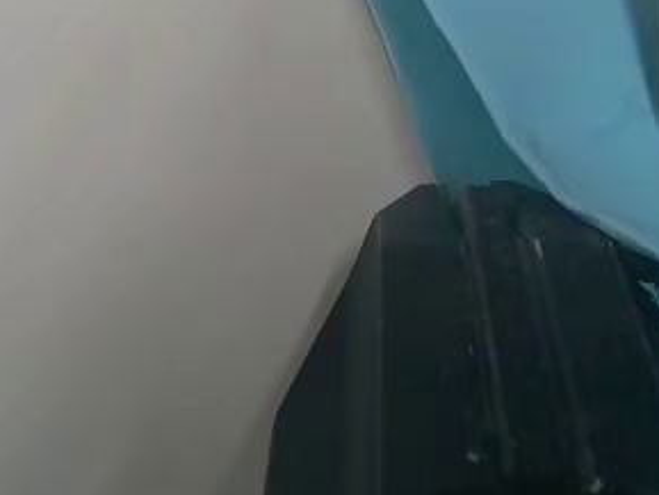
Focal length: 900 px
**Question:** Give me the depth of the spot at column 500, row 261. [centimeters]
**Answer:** It's about 6.9 centimeters away.

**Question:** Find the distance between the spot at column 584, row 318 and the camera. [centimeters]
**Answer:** Looks like 6.5 centimeters.

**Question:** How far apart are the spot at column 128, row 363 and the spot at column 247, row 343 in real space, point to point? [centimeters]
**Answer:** roughly 1.2 centimeters

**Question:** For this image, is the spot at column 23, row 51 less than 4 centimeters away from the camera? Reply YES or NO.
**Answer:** NO

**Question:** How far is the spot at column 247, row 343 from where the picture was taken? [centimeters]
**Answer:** The camera is 9.3 centimeters from the spot at column 247, row 343.

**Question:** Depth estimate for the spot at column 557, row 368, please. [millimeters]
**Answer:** 61 millimeters or so.

